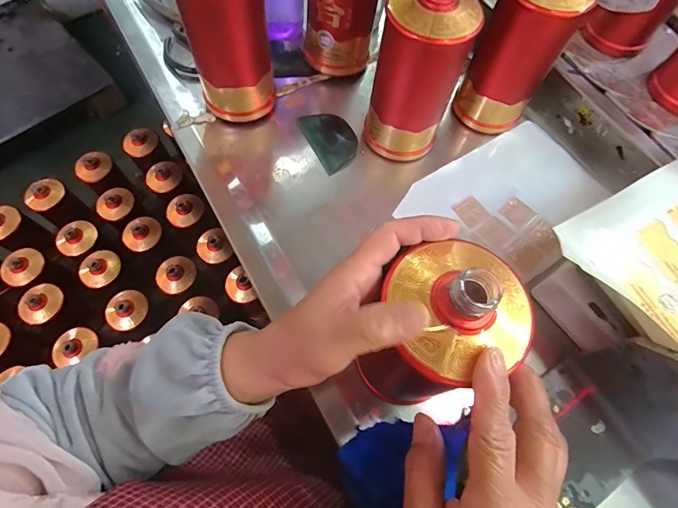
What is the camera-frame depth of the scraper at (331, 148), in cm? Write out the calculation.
Edge pixels: (305, 115), (339, 171)
Real size across the line of sight ≈ 8.3 cm
Size in the image = √((339 − 305)² + (171 − 115)²) = 66 px
Focal length ≈ 380 px
Depth = focal length × real size / size in the image = 380 × 8.3 / 66 = 47.8 cm
